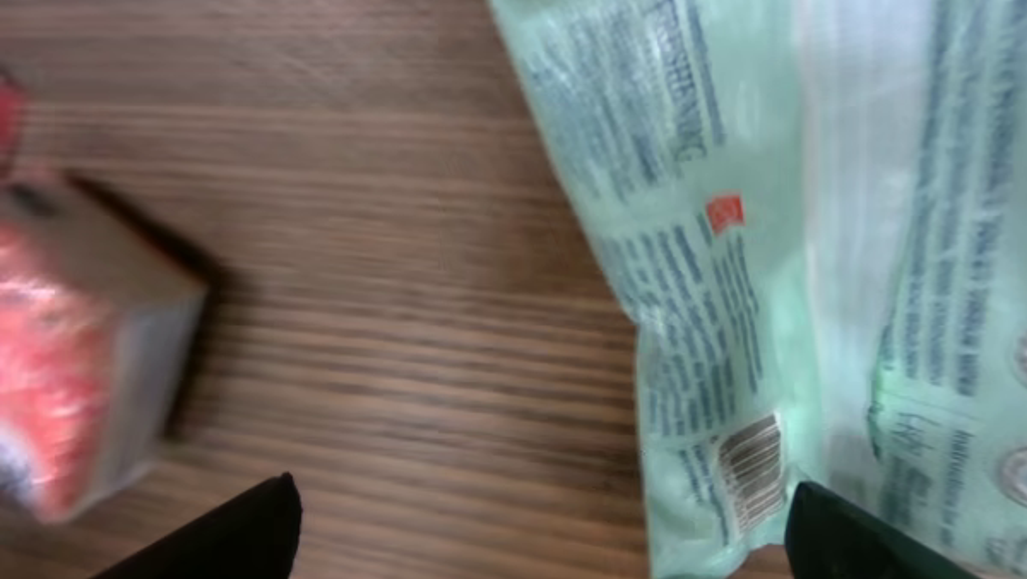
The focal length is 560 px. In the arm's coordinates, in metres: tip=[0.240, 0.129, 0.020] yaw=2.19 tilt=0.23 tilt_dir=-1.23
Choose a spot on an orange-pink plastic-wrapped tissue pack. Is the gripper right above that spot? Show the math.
Orange-pink plastic-wrapped tissue pack: at (100, 302)
Spot straight below the gripper: (576, 402)
Error right in the image ≈ -0.099 m
Error up in the image ≈ 0.024 m
Image right, in the arm's axes = (cos(yaw), sin(yaw)) = (cos(2.19), sin(2.19)) = (-0.580, 0.814)
Image up, in the arm's axes = (-sin(yaw), cos(yaw)) = (-0.814, -0.580)
Move = error right × image right + error up × image up = -0.099 × (-0.580, 0.814) + 0.024 × (-0.814, -0.580) = (0.038, -0.095) m
New position = tip + move = (0.240, 0.129) + (0.038, -0.095) = (0.278, 0.034) m
Distance to move = √(0.038² + (-0.095)²) = 0.102 m
Lined up (within 0.02 m)? 0.102 ≥ 0.02, so no
